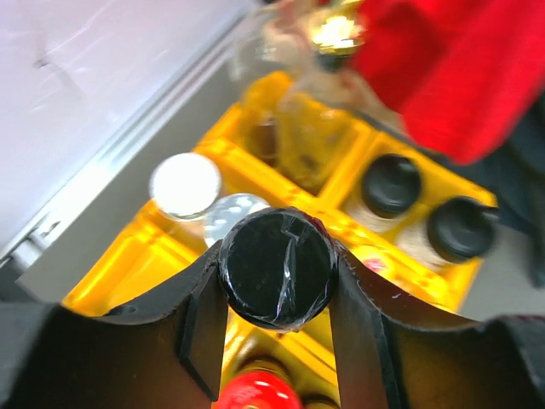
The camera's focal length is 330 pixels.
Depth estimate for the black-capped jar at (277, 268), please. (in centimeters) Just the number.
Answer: 11.0
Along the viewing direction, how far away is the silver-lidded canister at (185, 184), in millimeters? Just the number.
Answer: 277
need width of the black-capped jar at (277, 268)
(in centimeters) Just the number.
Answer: 4.0
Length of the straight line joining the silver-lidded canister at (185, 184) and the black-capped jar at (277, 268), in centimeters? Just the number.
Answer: 18.7
